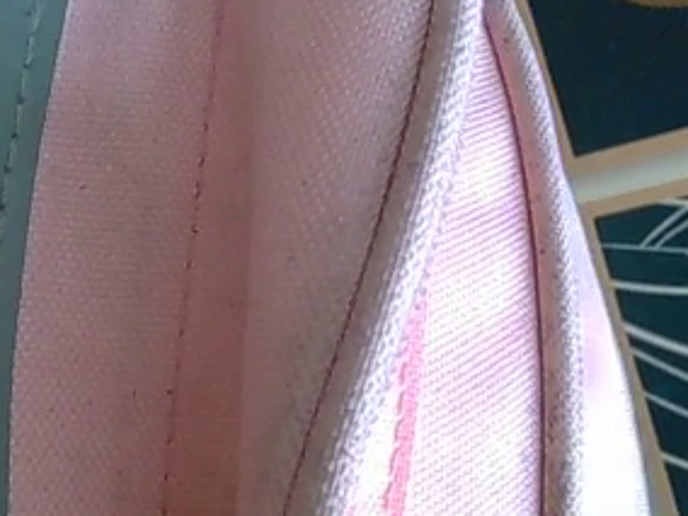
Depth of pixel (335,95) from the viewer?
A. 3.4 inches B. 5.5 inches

A

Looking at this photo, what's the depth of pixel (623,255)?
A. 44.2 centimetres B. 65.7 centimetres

B

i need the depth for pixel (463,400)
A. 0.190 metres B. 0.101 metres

B

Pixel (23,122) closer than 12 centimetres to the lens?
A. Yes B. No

A

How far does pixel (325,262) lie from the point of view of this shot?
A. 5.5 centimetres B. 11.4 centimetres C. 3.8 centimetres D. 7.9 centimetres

D

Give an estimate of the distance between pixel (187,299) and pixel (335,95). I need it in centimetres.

2.4 centimetres

